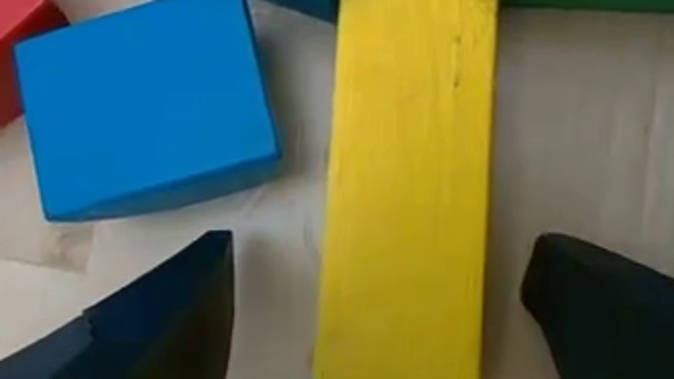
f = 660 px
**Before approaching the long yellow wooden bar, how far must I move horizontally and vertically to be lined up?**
0.1 inches right; 0.9 inches up

